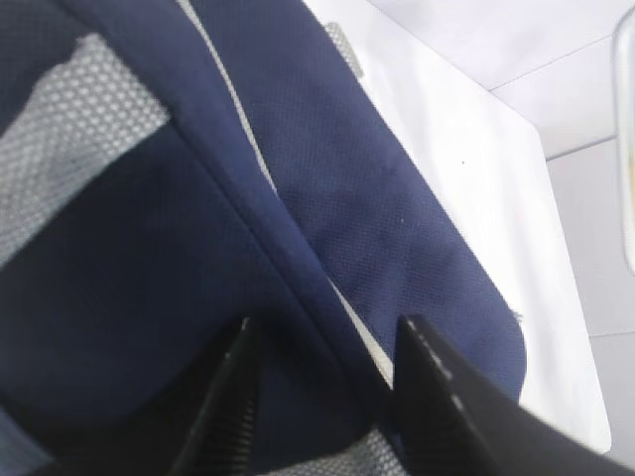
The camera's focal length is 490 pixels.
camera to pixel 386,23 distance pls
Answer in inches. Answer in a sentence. That's 21.6 in.
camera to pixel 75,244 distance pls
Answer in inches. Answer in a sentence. That's 4.0 in.
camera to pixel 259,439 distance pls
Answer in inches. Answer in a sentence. That's 4.8 in.
